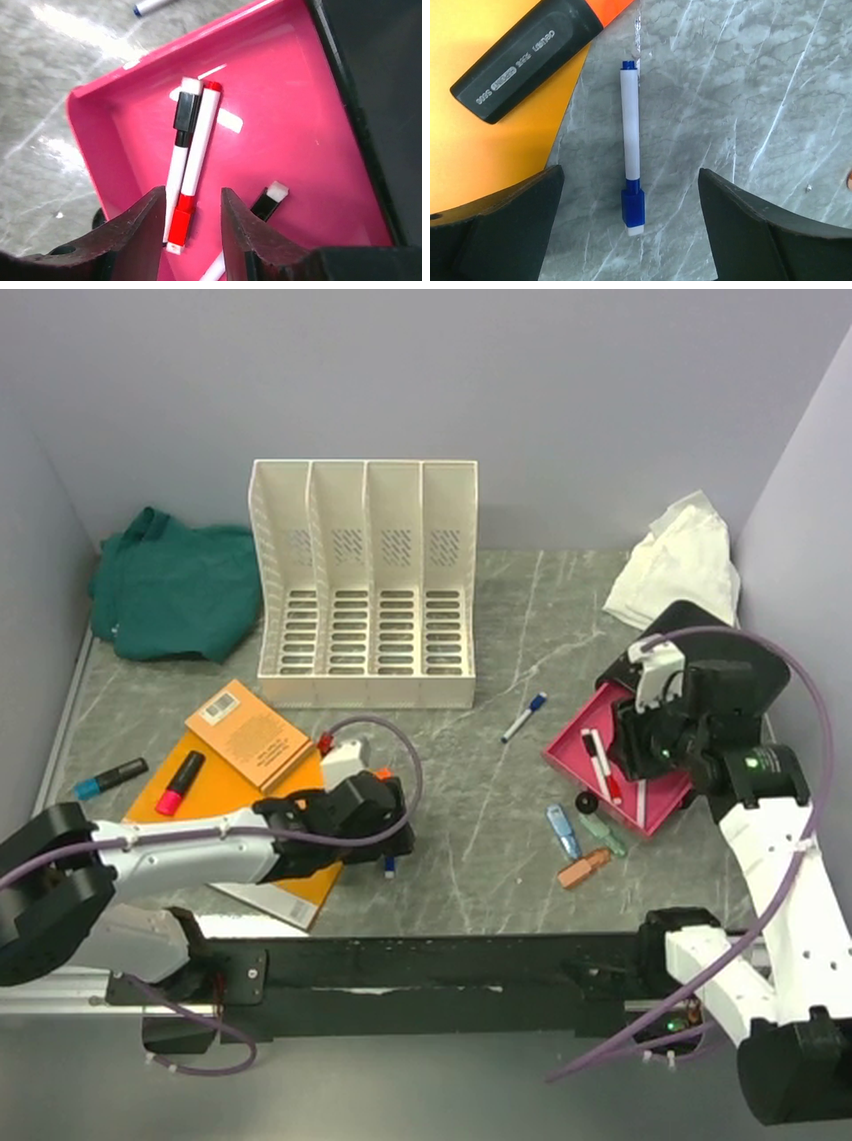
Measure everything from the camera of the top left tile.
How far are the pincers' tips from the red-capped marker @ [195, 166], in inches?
It's 1.7 in.

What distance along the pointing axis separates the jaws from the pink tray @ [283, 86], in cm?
The pink tray @ [283, 86]: 6.1 cm.

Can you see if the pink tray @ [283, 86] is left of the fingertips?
No

